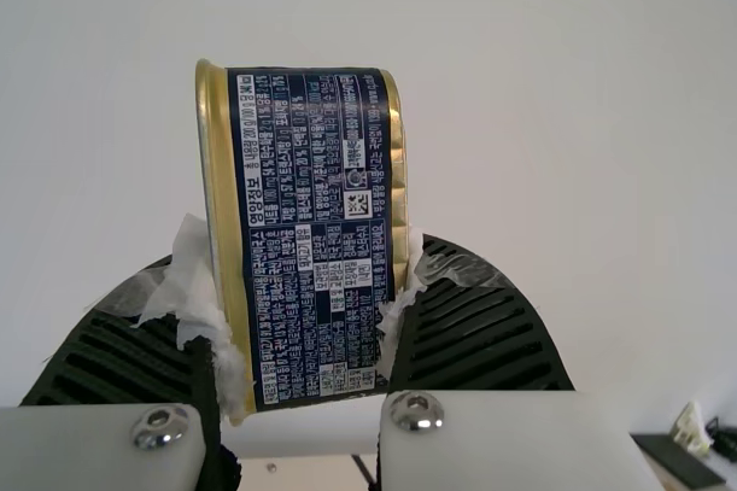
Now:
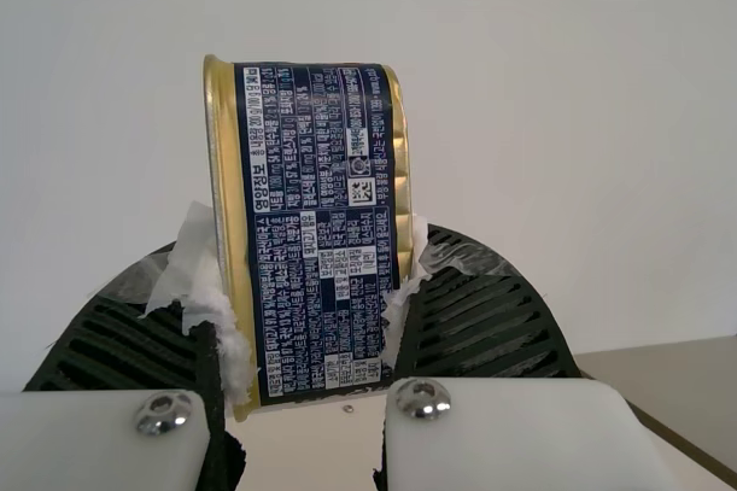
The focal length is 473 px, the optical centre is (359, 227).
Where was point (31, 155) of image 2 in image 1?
[46, 192]
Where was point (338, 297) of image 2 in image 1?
moved
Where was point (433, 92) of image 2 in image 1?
[421, 195]
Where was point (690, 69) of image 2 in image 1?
[640, 216]
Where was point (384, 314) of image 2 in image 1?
moved
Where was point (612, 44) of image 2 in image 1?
[581, 183]
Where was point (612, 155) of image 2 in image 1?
[560, 274]
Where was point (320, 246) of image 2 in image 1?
moved
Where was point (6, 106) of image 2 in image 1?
[34, 146]
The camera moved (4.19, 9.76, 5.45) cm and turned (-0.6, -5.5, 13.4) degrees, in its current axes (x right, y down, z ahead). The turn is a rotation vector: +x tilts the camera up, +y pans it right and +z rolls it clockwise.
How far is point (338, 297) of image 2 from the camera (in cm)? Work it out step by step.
Match in image 1: it moved, so can't triangulate
Depth by eye ~ 10.7 cm
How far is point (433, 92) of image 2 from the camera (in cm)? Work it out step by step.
Match in image 1: (421, 195)
Lens distortion: small
Corrected for the turn = (421, 195) rotated by (0.6, 5.5, -13.4) degrees = (458, 170)
Parallax in y = 170 - 92 = 78 px
Pixels from centre = 170 - 227 = -57 px
Depth = (focal length * move down - pixels from centre * move ahead) / parallax = (473 * 9.76 - (-57) * 5.45) / 78 = (4616.48 - (-310.65)) / 78 = 4927.13 / 78 = 63.2 cm
